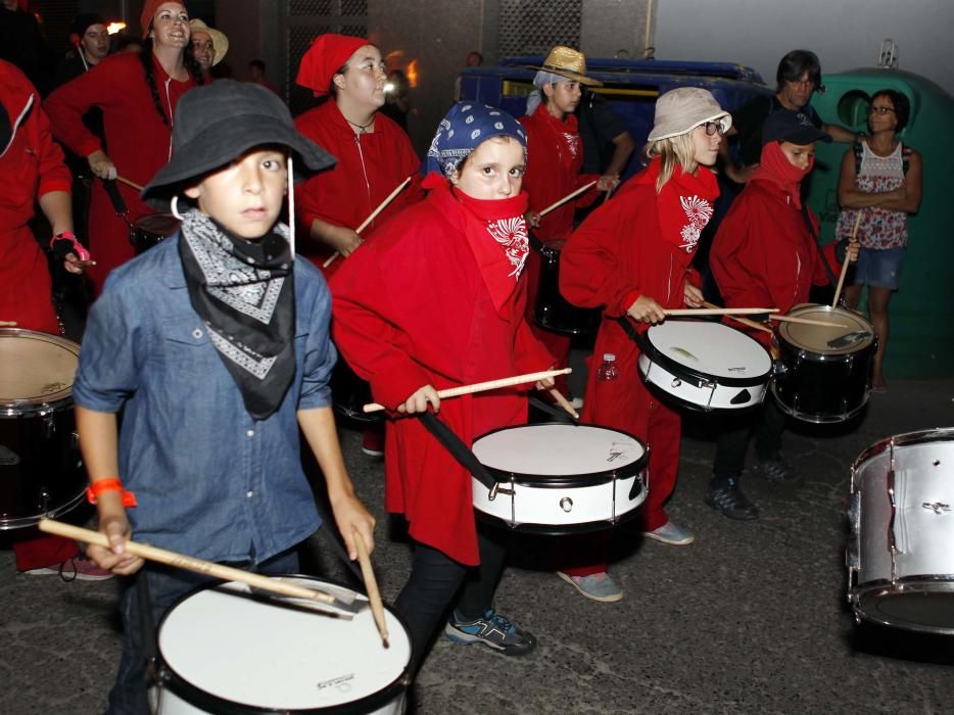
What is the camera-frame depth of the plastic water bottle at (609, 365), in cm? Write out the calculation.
Edges: (608, 352), (608, 381)
Physical size parallel to the image plane ≈ 11.3 cm
Apparent size = 381 - 352 = 29 px
Focal length ≈ 1030 px
Depth = focal length * physical size / apparent size = 1030 * 11.3 / 29 = 401.3 cm
